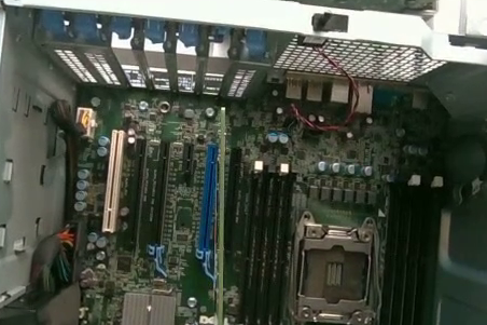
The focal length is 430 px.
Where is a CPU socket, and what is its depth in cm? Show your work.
Position in the image: (332, 266)
Endpoints: (330, 323), (337, 225)
Apparent size = sqrt((337 - 330)^2 + (323 - 225)^2) = 98 px
True size ≈ 8.5 cm
Depth = focal length * true size / apparent size = 430 * 8.5 / 98 = 37.3 cm
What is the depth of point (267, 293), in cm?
36.7
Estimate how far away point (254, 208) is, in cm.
37.0
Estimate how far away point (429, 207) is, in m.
0.374
